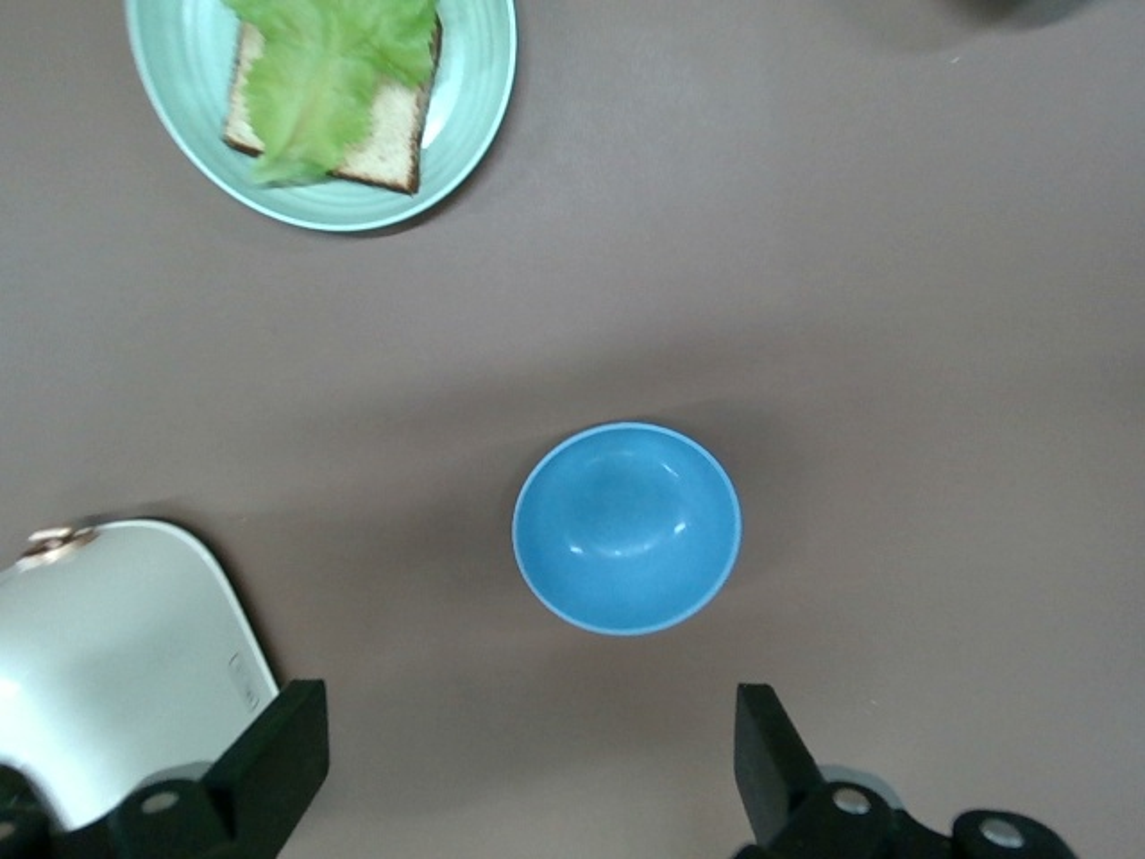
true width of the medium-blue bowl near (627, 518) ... 0.135 meters
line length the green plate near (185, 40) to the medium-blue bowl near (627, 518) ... 0.368 meters
